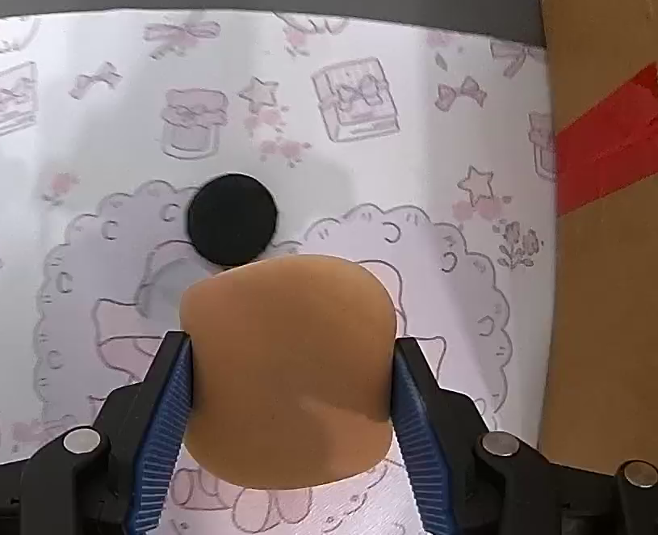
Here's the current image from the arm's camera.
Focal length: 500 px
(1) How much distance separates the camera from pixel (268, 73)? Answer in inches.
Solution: Estimated at 8.8 in.
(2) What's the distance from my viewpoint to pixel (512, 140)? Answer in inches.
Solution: That's 8.8 in.
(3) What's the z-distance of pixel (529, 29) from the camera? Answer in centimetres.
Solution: Somewhere near 22.8 cm.
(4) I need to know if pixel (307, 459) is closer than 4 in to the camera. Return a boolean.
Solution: False
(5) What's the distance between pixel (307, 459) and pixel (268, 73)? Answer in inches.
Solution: It comes to 7.0 in.
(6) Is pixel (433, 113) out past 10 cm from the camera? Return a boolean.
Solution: True
